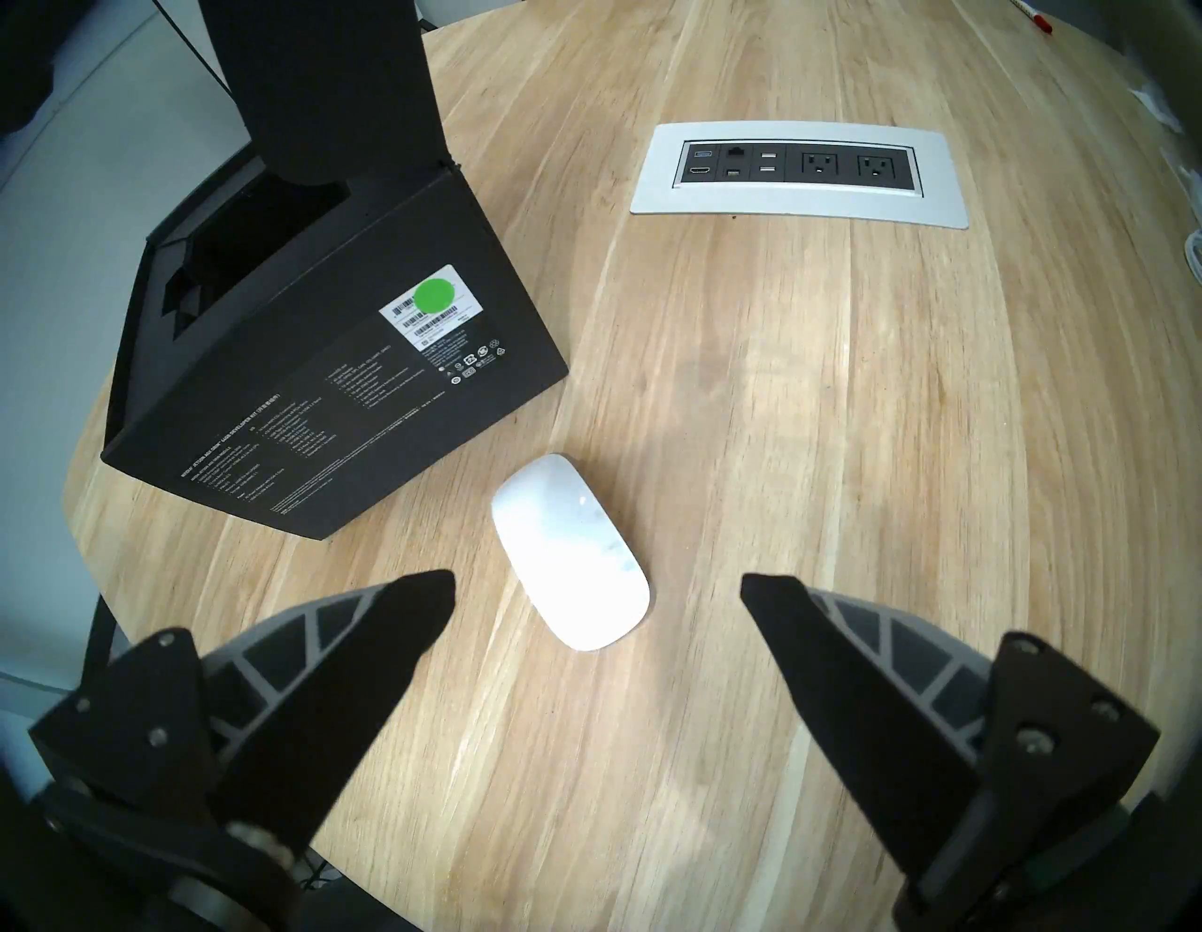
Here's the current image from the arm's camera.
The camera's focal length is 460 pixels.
**Set the gripper width for the white mouse: how wide is it?
a) 6.1 centimetres
b) 3.1 centimetres
c) 2.2 centimetres
d) 4.4 centimetres**
a) 6.1 centimetres

**Out of the black box and the white mouse, which is closer in?
a) the black box
b) the white mouse**
a) the black box

**Longest side of the white mouse — how long?
a) 19.0 centimetres
b) 6.6 centimetres
c) 32.3 centimetres
d) 11.2 centimetres**
d) 11.2 centimetres

**Measure how far the black box at pixel x=289, y=380 and the white mouse at pixel x=582, y=577 are from each other.
a) 17.3 centimetres
b) 7.0 centimetres
c) 11.0 centimetres**
a) 17.3 centimetres

